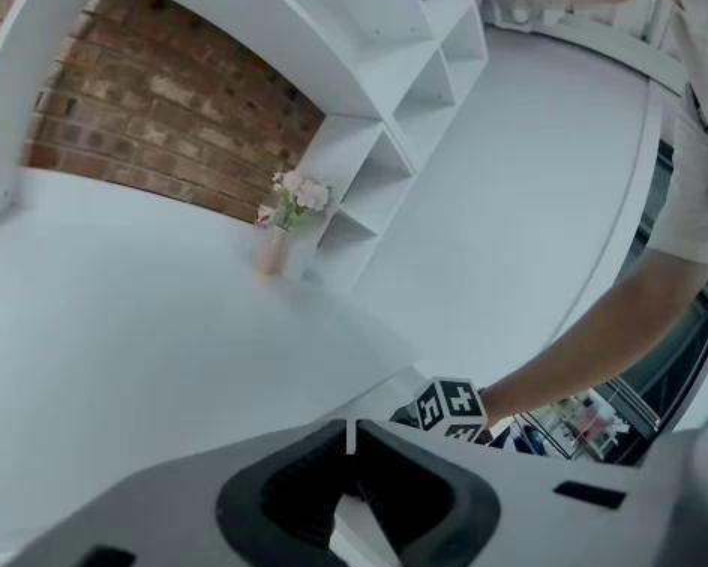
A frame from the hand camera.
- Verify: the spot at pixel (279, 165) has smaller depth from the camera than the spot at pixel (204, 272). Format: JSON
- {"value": false}
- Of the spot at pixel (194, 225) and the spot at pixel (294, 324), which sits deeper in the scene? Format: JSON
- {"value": "spot at pixel (194, 225)"}
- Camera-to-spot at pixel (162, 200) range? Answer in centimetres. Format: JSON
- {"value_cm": 44.4}
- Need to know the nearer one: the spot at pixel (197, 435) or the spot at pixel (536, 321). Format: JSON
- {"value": "spot at pixel (197, 435)"}
